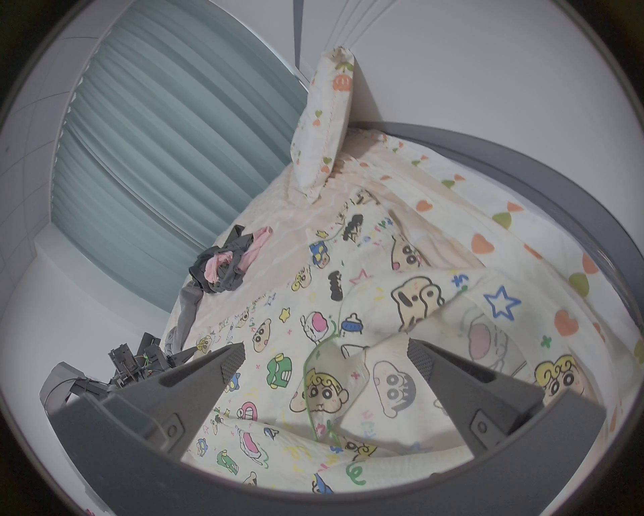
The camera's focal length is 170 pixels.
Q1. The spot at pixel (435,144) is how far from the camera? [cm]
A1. 27.5 cm.

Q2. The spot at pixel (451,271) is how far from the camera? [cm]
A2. 10.9 cm.

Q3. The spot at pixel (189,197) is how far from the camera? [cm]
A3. 127.7 cm.

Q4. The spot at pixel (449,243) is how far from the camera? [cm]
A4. 15.6 cm.

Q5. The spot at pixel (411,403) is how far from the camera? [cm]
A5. 10.2 cm.

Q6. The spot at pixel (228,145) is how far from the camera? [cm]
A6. 111.2 cm.

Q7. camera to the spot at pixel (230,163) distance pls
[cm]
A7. 120.3 cm.

